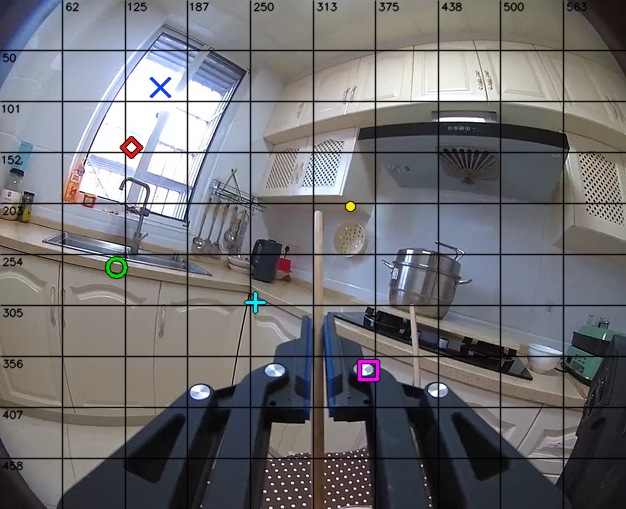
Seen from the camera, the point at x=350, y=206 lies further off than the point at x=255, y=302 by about 283 millimetres.
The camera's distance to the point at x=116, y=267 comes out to 630 millimetres.
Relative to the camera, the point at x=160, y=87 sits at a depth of 1015 millimetres.
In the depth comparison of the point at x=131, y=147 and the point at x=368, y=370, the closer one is the point at x=368, y=370.
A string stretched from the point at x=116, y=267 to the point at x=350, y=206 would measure 1196 millimetres.
